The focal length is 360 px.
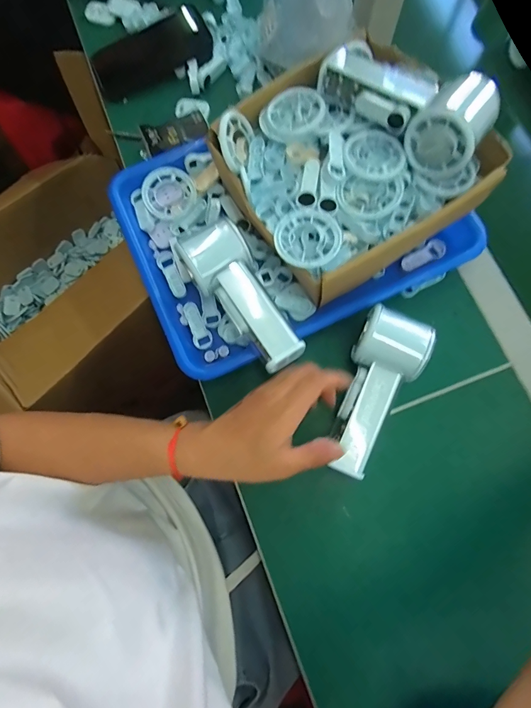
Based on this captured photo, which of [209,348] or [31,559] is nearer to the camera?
[31,559]

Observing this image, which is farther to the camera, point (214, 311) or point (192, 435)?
point (214, 311)

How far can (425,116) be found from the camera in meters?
0.290

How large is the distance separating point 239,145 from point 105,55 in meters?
0.272

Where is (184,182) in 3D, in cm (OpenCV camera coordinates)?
(-9.0, -19.2, 40.3)

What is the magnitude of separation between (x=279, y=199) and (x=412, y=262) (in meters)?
0.153

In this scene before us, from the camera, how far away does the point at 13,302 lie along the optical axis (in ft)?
2.515

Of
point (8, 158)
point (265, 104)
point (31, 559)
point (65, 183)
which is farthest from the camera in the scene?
point (8, 158)

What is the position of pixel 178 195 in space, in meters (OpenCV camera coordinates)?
(-0.096, -0.177, 0.402)

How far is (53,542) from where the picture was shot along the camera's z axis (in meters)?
0.243

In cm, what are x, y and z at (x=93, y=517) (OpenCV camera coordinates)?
(-13.9, 13.2, 29.1)

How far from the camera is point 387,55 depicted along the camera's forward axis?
0.345 metres

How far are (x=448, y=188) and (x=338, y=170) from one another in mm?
101

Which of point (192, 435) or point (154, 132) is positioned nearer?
point (192, 435)

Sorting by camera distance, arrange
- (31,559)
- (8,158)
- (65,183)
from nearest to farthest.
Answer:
(31,559)
(65,183)
(8,158)

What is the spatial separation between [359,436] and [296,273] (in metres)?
0.154

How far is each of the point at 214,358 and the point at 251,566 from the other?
0.749 feet

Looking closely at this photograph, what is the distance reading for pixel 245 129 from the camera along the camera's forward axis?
0.345m

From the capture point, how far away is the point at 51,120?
0.731m

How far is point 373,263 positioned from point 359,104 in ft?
0.468

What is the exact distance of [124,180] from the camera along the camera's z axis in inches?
15.53

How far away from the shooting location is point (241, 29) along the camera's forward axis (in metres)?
0.453

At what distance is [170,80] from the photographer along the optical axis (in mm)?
447
